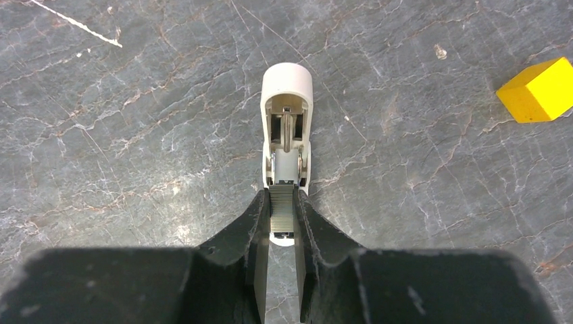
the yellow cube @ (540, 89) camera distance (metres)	0.158
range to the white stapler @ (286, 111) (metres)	0.126
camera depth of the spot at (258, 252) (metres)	0.078
